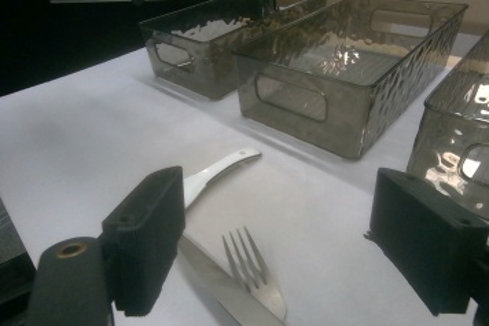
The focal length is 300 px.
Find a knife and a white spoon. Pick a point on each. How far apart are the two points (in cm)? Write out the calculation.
Knife: pixel (254, 317), depth ~ 16.9 cm
White spoon: pixel (195, 182), depth ~ 27.3 cm
Gap in the image plane ~ 8.8 cm
Depth gap = 27.3 - 16.9 = 10.4 cm
Distance = sqrt(gap in the image plane**2 + depth gap**2) = sqrt(8.8**2 + 10.4**2) = 13.6 cm
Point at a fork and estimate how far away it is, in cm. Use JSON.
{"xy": [256, 281], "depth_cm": 19.6}
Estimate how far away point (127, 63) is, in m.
0.510
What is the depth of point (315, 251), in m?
0.211
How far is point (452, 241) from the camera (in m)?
0.065
